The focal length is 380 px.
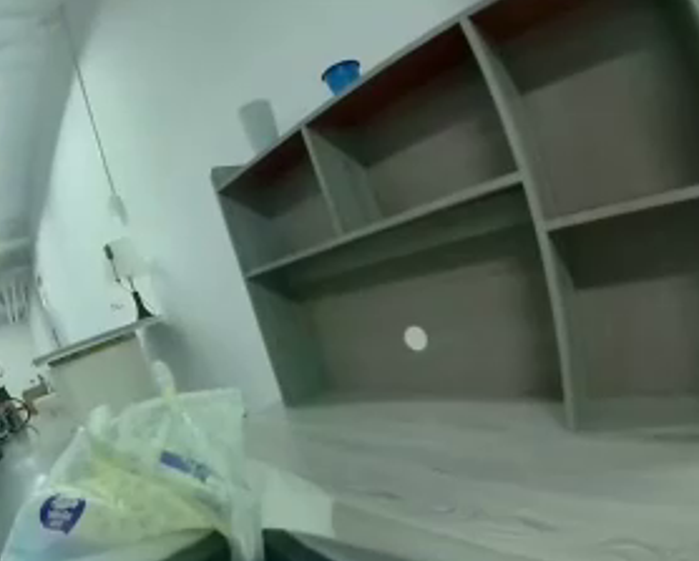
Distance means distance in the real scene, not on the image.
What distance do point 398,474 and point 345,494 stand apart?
80 mm

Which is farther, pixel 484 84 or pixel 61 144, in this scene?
pixel 61 144

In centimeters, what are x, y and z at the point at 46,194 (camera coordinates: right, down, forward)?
(-243.2, -80.5, 250.5)

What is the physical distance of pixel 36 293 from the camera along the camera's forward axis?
3.09 m

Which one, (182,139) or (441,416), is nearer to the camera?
(441,416)

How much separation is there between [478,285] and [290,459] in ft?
1.46

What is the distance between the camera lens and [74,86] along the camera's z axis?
166.0 centimetres

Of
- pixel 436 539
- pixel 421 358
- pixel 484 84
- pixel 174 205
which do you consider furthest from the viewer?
pixel 174 205

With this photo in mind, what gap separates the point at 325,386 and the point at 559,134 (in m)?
0.74

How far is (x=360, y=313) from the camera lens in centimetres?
84.5

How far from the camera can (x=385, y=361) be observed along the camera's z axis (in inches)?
32.59

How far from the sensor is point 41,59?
179.3cm

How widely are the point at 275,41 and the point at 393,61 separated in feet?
1.39

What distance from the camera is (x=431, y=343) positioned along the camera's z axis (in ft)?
2.46

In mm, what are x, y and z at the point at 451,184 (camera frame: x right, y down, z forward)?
(175, -163, 663)

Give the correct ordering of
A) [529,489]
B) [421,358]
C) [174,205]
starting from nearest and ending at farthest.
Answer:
1. [529,489]
2. [421,358]
3. [174,205]

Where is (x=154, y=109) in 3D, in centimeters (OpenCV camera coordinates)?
(-65.3, -63.0, 119.0)

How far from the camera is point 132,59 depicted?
1217 millimetres

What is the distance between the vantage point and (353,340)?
2.872 ft

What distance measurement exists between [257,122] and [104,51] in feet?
4.06

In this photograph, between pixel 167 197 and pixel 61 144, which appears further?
pixel 61 144

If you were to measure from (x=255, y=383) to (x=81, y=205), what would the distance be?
1.74m

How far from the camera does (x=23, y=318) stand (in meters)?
3.29
